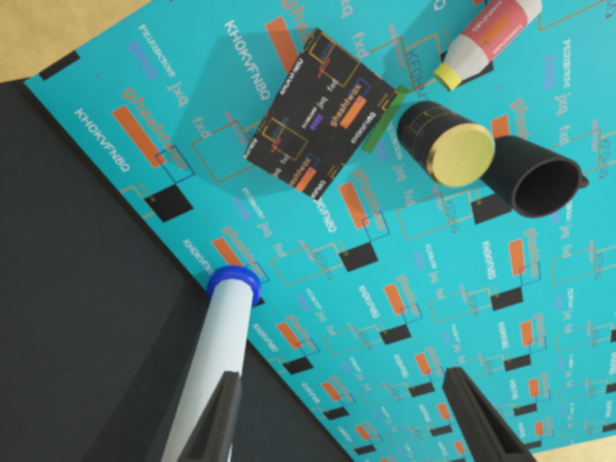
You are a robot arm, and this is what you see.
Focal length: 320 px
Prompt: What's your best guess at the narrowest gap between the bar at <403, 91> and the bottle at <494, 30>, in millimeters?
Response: 29

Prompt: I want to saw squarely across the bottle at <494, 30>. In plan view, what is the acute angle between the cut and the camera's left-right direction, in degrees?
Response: 44

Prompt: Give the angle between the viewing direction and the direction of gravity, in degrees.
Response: 33

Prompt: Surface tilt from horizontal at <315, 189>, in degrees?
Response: 0

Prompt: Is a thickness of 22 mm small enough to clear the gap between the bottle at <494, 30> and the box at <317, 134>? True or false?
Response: true

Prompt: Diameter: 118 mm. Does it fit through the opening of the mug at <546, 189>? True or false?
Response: false

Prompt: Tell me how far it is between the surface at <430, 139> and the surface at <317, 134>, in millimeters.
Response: 123

